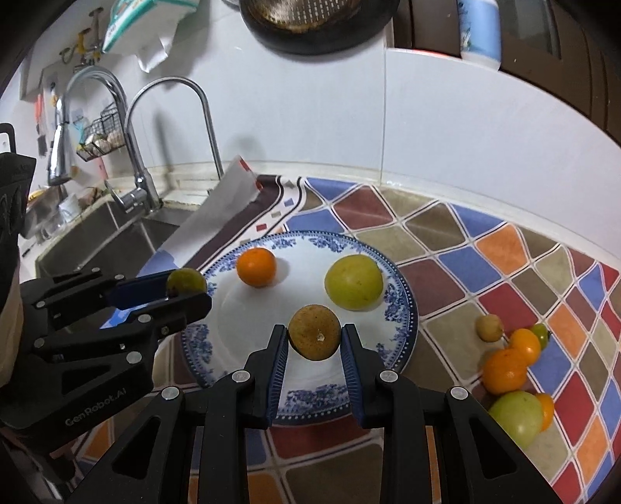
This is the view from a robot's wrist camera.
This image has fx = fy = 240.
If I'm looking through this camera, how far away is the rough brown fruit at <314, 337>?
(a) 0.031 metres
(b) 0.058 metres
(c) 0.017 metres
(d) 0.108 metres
(d) 0.108 metres

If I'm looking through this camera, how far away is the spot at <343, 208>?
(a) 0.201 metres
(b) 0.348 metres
(b) 0.348 metres

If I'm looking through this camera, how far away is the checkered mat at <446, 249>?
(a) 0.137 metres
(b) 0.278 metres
(b) 0.278 metres

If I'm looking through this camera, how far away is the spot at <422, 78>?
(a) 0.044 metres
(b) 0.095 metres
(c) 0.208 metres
(c) 0.208 metres

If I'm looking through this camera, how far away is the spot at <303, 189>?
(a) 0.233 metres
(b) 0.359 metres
(b) 0.359 metres

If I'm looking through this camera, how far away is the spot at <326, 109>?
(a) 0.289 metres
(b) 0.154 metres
(a) 0.289 metres

